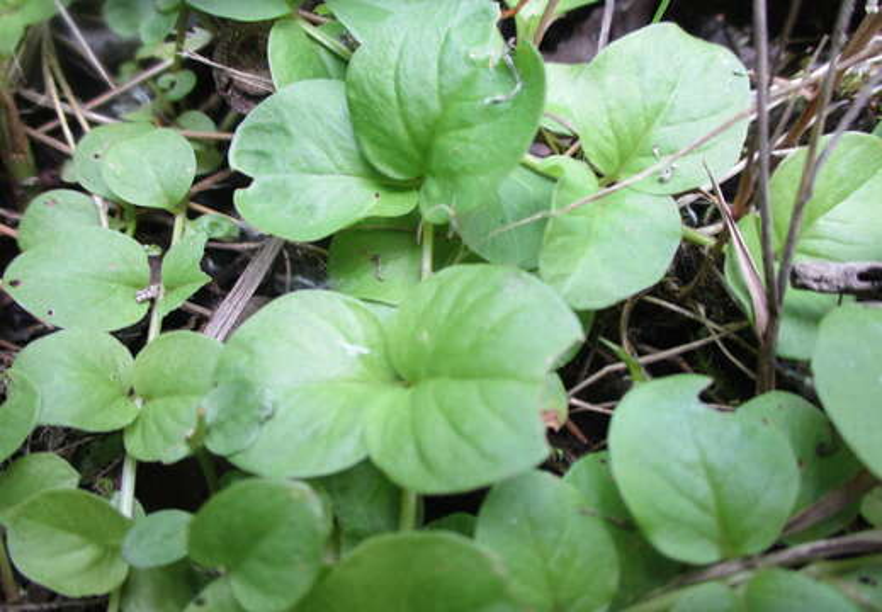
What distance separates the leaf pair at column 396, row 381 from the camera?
12.0cm
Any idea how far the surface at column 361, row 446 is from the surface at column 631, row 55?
6.5cm
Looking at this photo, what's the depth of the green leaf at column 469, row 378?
11.0cm
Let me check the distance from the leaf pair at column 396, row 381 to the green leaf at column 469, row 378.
1.4cm
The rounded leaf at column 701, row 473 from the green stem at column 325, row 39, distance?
8.5cm
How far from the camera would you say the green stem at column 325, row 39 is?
14.9cm
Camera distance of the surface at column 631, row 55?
13.3cm
